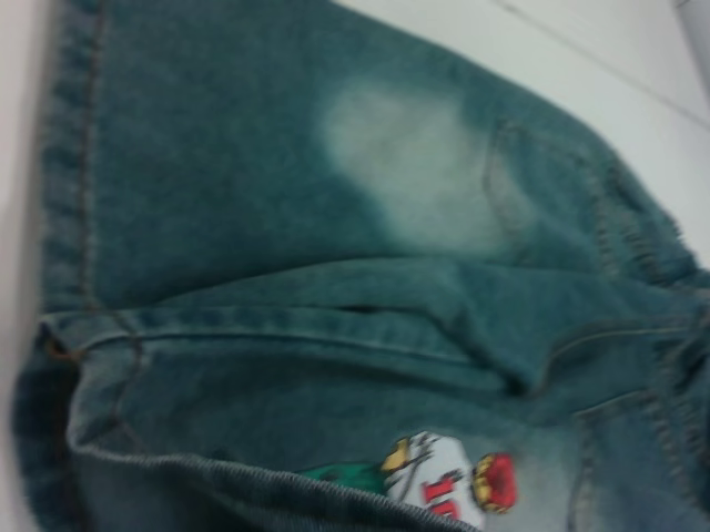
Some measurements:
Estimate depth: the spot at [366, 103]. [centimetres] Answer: About 32.3 centimetres.
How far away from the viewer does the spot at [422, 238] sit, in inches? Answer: That's 12.6 inches.
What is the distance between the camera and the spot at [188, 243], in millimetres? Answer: 228 millimetres or so.
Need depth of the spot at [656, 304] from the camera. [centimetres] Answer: Somewhere near 39.6 centimetres.
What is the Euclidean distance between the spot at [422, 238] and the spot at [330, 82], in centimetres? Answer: Around 8.4 centimetres, point to point.
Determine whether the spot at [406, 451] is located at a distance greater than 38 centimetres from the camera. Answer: no
